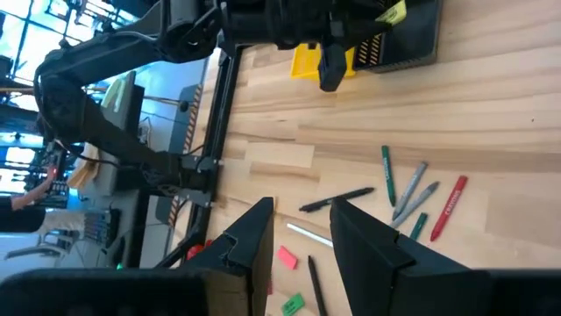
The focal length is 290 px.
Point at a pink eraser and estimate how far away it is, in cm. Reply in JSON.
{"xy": [289, 259], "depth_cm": 50.8}
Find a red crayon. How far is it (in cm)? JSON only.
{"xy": [457, 192], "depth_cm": 33.6}
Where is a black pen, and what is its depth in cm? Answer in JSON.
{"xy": [316, 205], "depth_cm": 48.4}
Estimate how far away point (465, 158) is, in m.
0.34
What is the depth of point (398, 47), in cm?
43.1
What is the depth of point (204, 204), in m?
0.72
